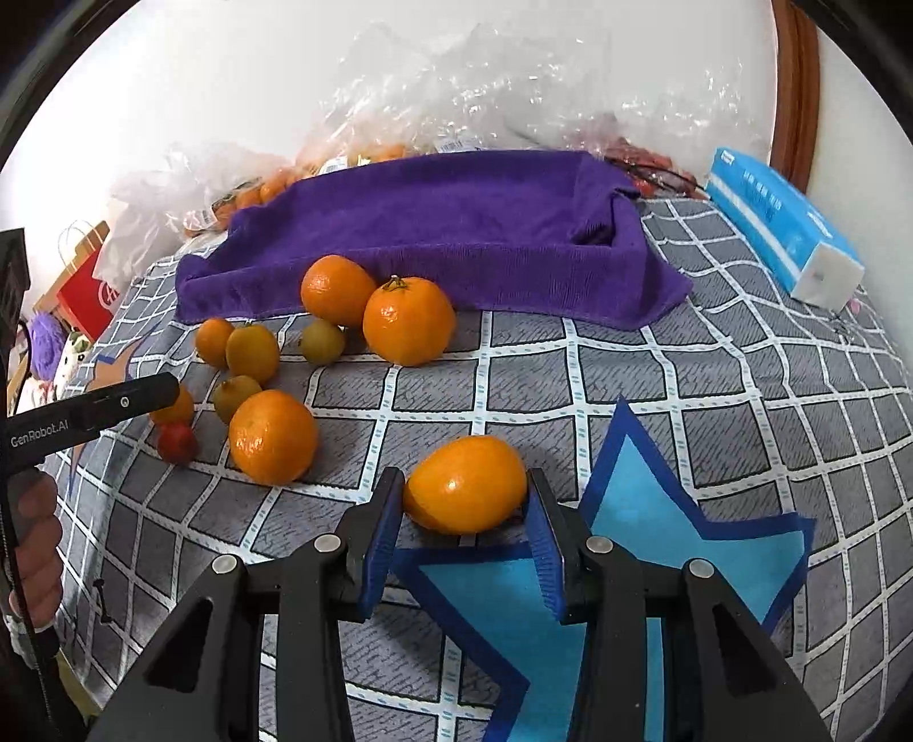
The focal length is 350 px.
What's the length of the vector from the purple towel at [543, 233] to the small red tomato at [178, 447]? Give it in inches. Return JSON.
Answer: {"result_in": 10.5}
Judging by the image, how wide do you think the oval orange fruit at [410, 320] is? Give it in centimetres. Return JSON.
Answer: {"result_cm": 4.2}
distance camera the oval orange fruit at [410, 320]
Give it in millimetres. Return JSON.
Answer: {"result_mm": 150}
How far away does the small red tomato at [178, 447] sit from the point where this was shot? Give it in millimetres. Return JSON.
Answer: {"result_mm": 138}
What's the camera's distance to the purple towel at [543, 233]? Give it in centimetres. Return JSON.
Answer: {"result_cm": 22.9}
